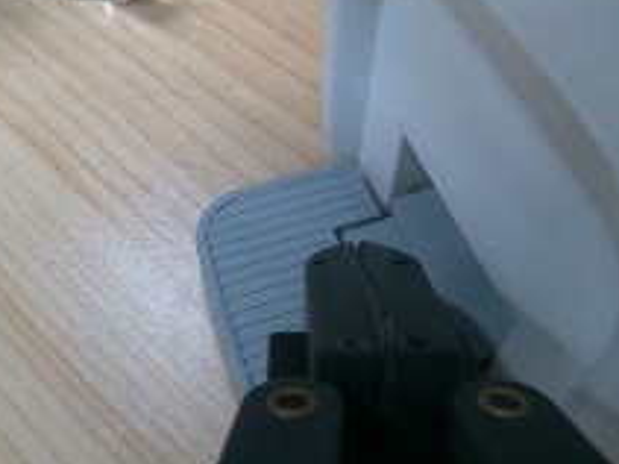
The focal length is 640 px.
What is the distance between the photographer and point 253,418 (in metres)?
0.068

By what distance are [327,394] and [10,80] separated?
0.456 ft

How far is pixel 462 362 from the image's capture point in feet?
0.253

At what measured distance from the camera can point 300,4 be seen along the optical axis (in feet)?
0.634

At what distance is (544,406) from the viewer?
0.071 m

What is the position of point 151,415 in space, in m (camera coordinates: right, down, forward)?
(-0.029, 0.034, 0.115)

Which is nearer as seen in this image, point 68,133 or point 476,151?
point 476,151

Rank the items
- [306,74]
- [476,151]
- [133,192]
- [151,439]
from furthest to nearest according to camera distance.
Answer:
[306,74] > [133,192] > [151,439] > [476,151]

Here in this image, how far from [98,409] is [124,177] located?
0.057 m

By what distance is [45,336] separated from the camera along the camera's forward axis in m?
0.124

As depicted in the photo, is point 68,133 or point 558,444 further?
point 68,133

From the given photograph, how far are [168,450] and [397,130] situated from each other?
72 mm

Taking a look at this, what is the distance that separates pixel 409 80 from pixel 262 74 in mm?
74

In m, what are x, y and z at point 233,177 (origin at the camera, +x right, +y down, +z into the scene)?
(-0.018, -0.013, 0.151)

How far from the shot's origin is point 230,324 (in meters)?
0.116

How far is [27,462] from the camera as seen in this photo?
109 millimetres

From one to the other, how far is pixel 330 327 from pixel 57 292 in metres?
0.073

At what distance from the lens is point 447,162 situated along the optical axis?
4.08 inches

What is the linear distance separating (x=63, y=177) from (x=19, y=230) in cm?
1.7

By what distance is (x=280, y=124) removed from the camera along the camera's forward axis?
0.531 feet

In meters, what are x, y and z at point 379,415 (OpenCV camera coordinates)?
(0.009, 0.022, 0.077)

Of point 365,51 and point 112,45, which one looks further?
point 112,45

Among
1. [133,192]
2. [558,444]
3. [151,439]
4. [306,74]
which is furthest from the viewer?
[306,74]
